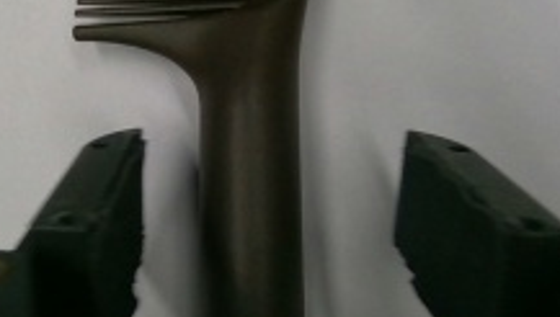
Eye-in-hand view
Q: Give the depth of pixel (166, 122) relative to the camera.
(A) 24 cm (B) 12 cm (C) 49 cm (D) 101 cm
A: B
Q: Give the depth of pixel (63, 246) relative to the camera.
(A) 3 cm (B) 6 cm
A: B
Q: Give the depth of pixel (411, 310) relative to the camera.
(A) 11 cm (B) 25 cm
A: A
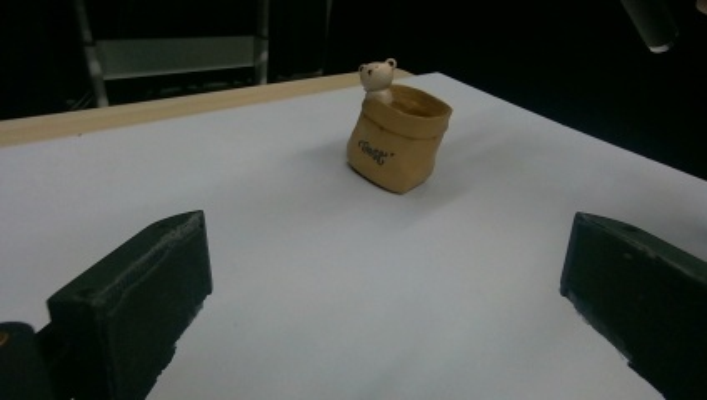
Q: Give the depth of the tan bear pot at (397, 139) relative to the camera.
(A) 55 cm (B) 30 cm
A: B
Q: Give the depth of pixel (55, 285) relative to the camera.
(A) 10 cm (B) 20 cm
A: B
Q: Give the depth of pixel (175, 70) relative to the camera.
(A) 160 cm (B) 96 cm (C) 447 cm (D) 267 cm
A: A
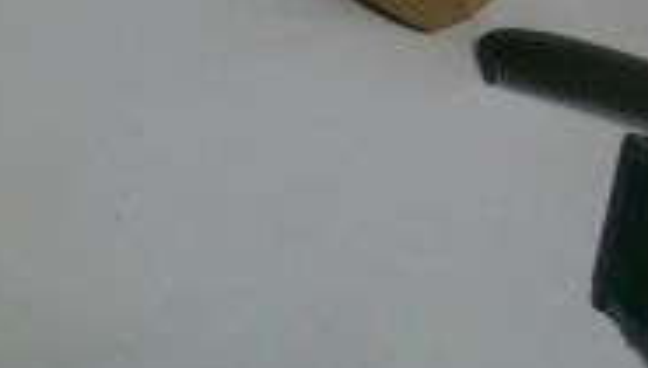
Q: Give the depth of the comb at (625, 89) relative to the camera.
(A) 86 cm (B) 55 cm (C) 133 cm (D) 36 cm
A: D
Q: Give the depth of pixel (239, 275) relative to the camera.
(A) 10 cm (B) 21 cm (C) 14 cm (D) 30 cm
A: B
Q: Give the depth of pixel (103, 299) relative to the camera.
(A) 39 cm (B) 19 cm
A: B
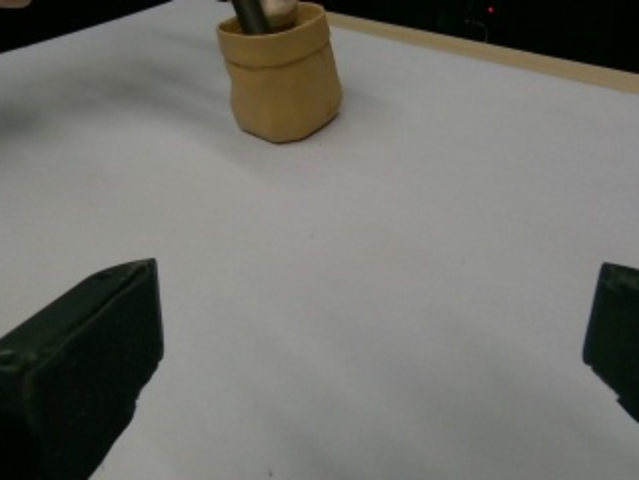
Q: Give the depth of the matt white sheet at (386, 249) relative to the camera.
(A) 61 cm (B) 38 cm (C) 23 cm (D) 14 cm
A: C
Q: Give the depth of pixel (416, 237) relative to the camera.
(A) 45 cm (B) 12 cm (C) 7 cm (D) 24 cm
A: D
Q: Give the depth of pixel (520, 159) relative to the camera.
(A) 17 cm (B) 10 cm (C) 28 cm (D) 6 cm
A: C
